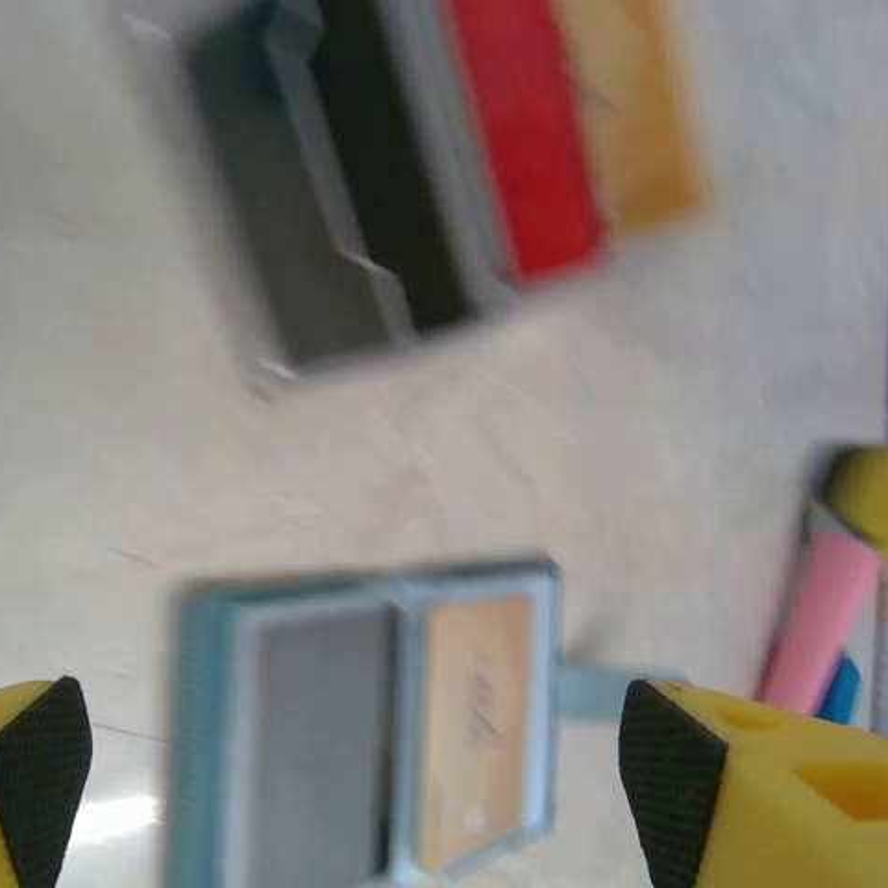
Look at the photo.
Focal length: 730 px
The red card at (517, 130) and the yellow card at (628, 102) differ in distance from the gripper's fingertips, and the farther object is the yellow card.
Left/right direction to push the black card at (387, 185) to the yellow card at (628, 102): right.
